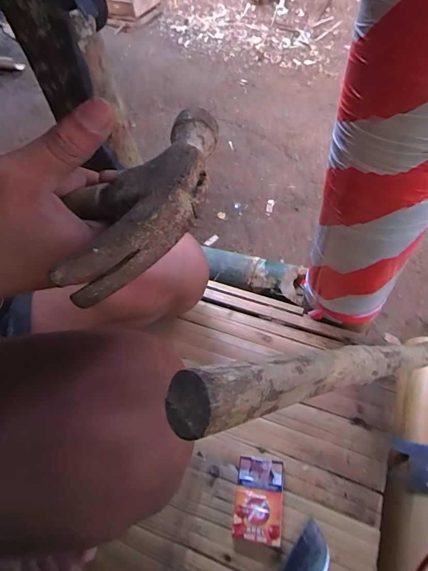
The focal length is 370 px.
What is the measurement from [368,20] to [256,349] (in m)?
0.41

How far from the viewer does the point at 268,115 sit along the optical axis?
2.29 metres

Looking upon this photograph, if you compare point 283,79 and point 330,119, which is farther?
point 283,79

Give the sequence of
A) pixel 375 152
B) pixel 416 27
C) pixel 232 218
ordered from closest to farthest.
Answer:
pixel 416 27
pixel 375 152
pixel 232 218

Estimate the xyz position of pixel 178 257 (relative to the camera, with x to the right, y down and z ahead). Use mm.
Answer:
(-48, -37, 483)

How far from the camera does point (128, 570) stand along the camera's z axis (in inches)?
16.56

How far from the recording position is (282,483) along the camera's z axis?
16.78 inches

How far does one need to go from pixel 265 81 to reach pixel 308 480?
2540mm

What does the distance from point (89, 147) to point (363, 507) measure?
1.512ft

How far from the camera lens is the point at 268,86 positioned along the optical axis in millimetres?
2385

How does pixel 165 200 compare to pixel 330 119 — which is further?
pixel 330 119

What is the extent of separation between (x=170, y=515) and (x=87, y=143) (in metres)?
0.43

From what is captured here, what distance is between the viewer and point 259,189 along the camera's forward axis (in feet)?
6.05

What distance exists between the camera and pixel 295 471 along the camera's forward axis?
44.7 cm

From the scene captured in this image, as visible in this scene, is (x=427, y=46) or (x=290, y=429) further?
(x=290, y=429)

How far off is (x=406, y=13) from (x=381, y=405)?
42.4 cm

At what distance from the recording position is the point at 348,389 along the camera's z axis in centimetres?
49.1

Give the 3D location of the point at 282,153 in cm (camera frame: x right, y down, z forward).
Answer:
(36.9, -70.8, 196.7)

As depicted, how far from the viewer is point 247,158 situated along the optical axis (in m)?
1.96

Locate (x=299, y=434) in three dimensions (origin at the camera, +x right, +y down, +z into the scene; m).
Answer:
(0.109, 0.191, 0.468)

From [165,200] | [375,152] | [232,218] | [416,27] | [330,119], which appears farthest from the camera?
[330,119]

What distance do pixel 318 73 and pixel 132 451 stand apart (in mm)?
2640

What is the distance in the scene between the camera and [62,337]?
24.9cm
